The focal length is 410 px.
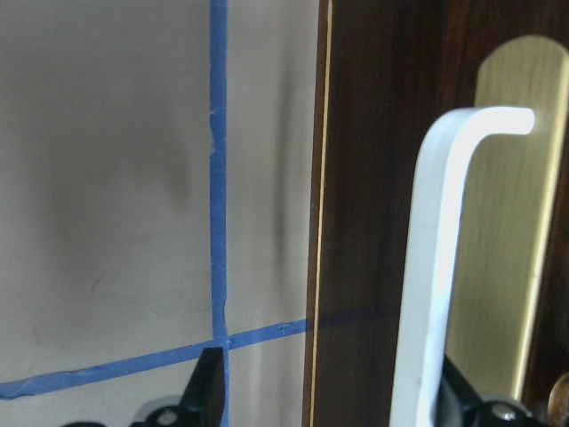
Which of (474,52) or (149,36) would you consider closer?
(474,52)

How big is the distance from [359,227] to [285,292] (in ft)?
0.27

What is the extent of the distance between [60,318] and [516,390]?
0.709ft

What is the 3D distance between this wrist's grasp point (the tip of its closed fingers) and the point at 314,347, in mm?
135

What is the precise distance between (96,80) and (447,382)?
20.5 centimetres

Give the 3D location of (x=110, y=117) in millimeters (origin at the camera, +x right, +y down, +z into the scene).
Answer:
(-92, -51, 215)

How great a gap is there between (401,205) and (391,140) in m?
0.03

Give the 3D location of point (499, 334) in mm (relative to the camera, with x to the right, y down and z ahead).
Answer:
(73, 41, 142)

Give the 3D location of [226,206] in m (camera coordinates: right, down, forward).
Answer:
(-0.037, -0.005, 0.253)

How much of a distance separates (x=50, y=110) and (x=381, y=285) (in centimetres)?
18.8

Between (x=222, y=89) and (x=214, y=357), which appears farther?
(x=222, y=89)

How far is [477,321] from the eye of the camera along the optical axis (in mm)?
149

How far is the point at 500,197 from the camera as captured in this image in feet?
0.46

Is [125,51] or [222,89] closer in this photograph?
[125,51]

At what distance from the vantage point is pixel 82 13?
0.657 feet

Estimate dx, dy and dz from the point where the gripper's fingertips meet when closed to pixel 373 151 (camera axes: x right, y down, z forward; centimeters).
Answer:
(3.3, -9.0, 5.4)

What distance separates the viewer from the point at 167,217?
9.35 inches

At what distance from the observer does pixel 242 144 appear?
25.0cm

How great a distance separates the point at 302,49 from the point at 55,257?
0.19 m

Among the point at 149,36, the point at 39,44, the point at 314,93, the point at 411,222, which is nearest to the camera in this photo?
the point at 411,222

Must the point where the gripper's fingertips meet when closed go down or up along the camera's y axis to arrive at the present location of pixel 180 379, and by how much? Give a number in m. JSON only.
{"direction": "down", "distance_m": 0.046}

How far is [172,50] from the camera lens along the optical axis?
0.22m

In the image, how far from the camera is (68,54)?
0.20 metres

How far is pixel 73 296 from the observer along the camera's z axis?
0.22 metres

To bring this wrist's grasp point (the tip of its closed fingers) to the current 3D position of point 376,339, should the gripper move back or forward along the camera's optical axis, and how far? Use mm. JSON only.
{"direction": "forward", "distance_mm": 64}

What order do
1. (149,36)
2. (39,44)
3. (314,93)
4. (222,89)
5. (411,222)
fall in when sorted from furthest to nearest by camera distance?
(314,93)
(222,89)
(149,36)
(39,44)
(411,222)

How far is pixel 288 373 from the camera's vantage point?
29.8 cm
